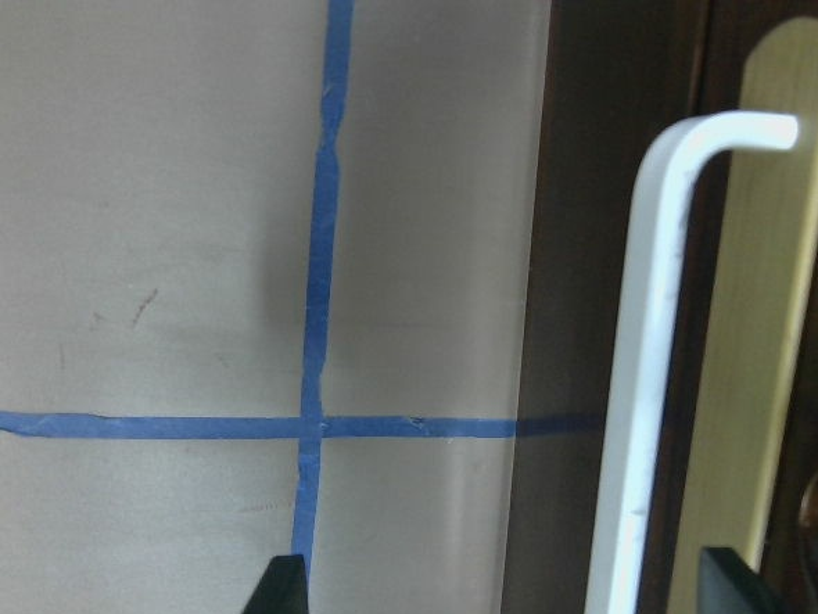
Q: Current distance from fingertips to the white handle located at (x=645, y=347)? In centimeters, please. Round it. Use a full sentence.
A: From the fingertips, the distance to the white handle located at (x=645, y=347) comes to 7 cm.
